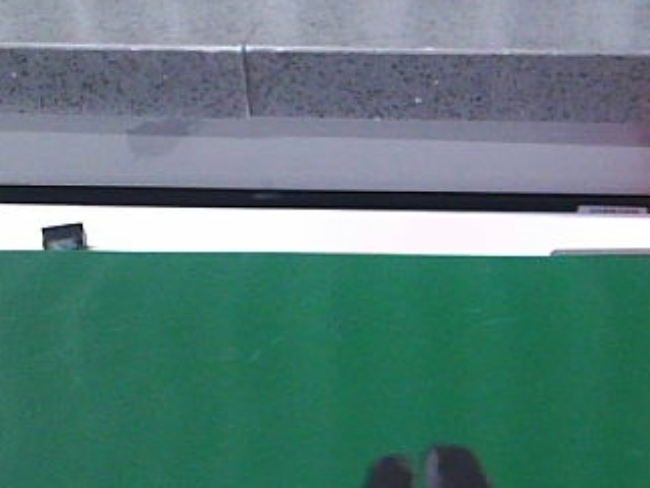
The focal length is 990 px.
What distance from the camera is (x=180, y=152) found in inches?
22.29

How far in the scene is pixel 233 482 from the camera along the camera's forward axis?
0.881 ft

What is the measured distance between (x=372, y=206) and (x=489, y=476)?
1.044ft

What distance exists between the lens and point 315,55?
0.514 m

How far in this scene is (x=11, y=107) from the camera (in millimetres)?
556

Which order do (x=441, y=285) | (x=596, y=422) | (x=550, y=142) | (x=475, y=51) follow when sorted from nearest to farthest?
(x=596, y=422) → (x=441, y=285) → (x=475, y=51) → (x=550, y=142)

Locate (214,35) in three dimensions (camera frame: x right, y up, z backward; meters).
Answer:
(-0.058, 0.112, -0.544)

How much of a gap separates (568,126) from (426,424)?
28.9 cm

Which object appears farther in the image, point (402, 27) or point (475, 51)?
point (402, 27)

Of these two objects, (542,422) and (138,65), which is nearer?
(542,422)

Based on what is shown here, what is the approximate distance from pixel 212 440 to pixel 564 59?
29.7 cm

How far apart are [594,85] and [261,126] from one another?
0.181 meters

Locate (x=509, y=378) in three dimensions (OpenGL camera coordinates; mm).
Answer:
(56, -41, -300)

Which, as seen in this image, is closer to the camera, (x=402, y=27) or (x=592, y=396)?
(x=592, y=396)

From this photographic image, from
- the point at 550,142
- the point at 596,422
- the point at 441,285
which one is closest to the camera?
the point at 596,422

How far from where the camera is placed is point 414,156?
1.812ft

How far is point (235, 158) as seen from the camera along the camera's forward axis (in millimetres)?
566

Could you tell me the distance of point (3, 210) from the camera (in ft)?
1.908

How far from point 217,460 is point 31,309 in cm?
11.0

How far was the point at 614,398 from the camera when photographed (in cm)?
28.7

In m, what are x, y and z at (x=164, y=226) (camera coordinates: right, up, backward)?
(-0.087, 0.009, -0.555)

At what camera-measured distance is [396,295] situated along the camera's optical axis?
0.346 m

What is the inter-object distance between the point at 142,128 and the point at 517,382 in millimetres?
325
